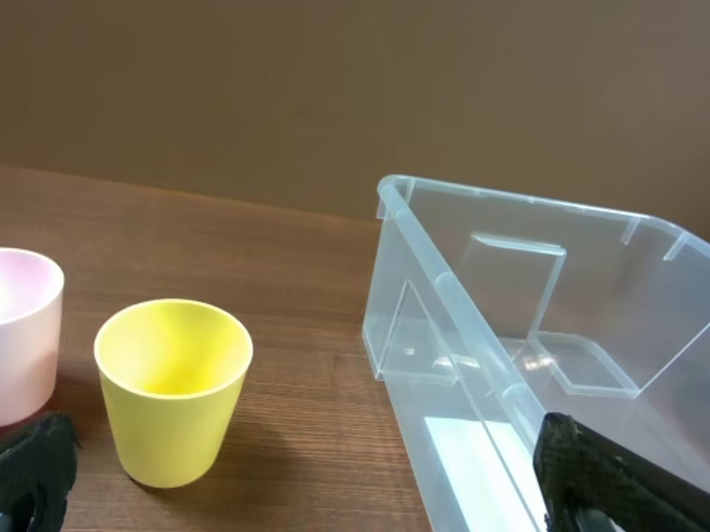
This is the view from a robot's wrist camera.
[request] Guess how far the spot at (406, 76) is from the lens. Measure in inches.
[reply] 21.7
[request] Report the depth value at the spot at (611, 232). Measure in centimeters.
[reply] 43.5
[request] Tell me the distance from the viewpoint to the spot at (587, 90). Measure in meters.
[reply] 0.590
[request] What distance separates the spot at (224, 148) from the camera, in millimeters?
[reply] 564
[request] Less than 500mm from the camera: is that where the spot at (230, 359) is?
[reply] yes
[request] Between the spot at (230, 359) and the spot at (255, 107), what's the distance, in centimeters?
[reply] 36.8
